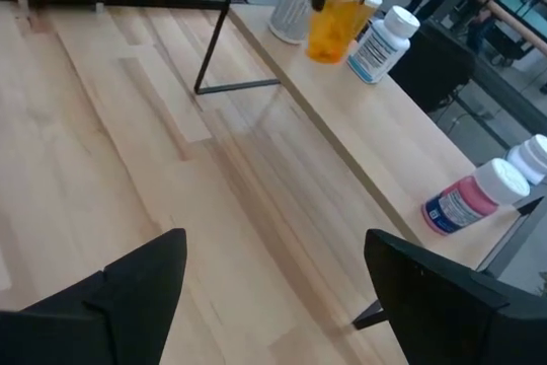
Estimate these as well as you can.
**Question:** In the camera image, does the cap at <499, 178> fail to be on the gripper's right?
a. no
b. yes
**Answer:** a.

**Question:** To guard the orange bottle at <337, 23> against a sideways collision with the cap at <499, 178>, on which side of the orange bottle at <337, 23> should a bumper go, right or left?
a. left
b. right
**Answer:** b.

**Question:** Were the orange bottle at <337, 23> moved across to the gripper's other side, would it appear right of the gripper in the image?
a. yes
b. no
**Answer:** b.

